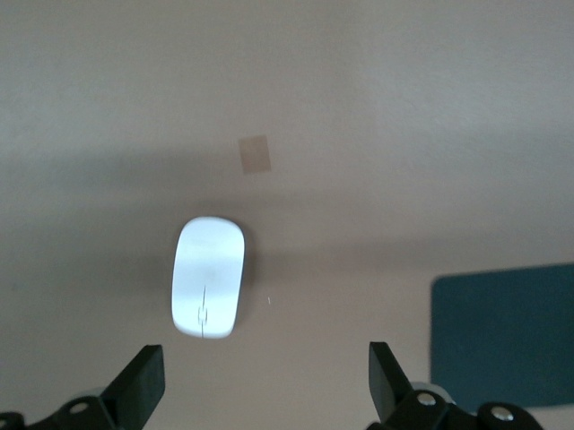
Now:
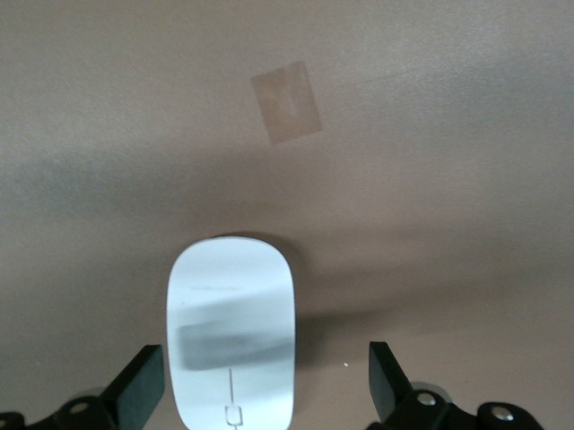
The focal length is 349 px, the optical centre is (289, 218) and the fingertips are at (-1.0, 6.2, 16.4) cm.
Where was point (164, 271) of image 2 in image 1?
[176, 231]
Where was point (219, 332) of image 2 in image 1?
[202, 268]
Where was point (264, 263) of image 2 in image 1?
[231, 237]
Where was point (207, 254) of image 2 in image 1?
[202, 226]
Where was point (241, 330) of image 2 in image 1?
[214, 269]
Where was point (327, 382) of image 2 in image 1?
[258, 311]
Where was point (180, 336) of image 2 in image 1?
[182, 266]
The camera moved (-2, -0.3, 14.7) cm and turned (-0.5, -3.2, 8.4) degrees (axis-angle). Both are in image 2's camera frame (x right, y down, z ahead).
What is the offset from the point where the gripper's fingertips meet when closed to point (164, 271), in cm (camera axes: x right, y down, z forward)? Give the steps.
In image 1: (176, 231)
Lens distortion: small
With the camera's turn undone = (176, 231) rotated by (0.5, 3.2, -8.4) degrees = (200, 242)
Shift in x = 200 - 164 = 36 px
Pixels from centre = 200 - 289 = -89 px
Depth = (focal length * move right - pixels from centre * move ahead) / shift = (349 * (-2) - (-89) * 14.7) / 36 = (-698 - (-1308.3)) / 36 = 610.3 / 36 = 17.0 cm
Right of the camera = (x - centre x) * depth / focal length = (164 - 289) * 17.0 / 349 = -6.1 cm
Down from the camera = (y - centre y) * depth / focal length = (271 - 218) * 17.0 / 349 = 2.6 cm
Offset = (right, down, depth) - fingertips = (-6.1, 2.6, 17.0) - (-1.0, 6.2, 16.4) = (-5.1, -3.6, 0.6) cm
Would closing now pinch that exact spot? no
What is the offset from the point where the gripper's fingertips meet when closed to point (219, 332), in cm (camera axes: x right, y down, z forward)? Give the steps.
In image 1: (202, 268)
Lens distortion: small
With the camera's turn undone = (202, 268) rotated by (0.5, 3.2, -8.4) degrees = (230, 275)
Shift in y = 275 - 332 = -57 px
Pixels from centre = 275 - 218 = 57 px
Depth = (focal length * move down - pixels from centre * move ahead) / shift = (349 * (-0.3) - 57 * 14.7) / (-57) = (-104.7 - 837.9) / (-57) = -942.6 / (-57) = 16.5 cm
Right of the camera = (x - centre x) * depth / focal length = (219 - 289) * 16.5 / 349 = -3.3 cm
Down from the camera = (y - centre y) * depth / focal length = (332 - 218) * 16.5 / 349 = 5.4 cm
Offset = (right, down, depth) - fingertips = (-3.3, 5.4, 16.5) - (-1.0, 6.2, 16.4) = (-2.3, -0.8, 0.1) cm
Would closing now pinch that exact spot? maybe
